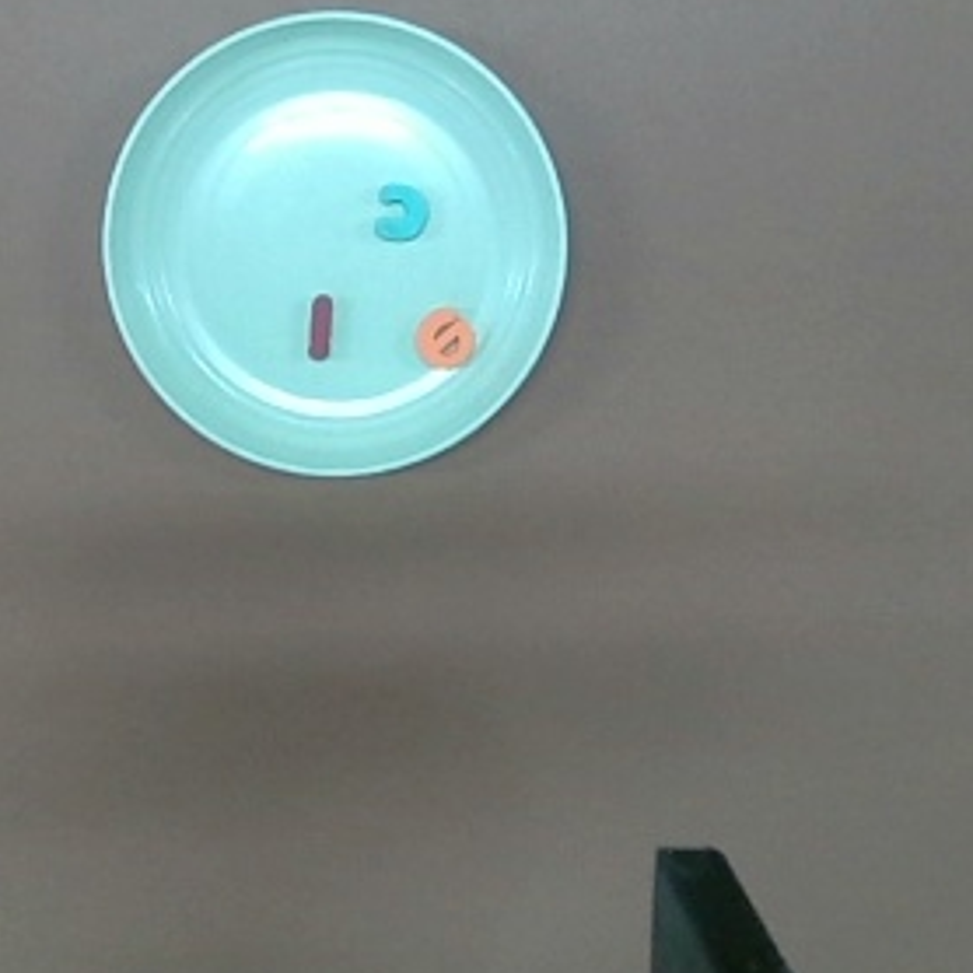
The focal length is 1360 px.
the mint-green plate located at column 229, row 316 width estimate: 19.8 centimeters
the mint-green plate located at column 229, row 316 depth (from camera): 59.9 centimeters
